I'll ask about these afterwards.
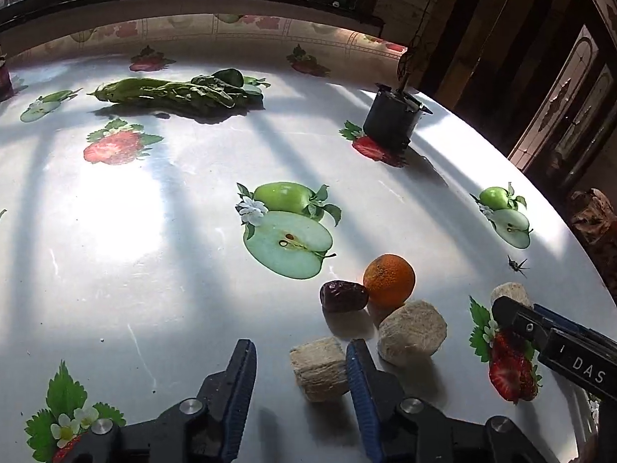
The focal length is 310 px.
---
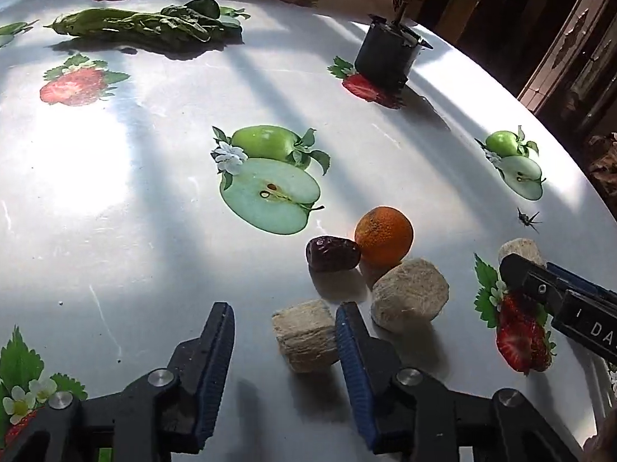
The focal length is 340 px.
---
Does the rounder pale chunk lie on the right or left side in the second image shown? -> Right
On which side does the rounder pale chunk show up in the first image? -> Right
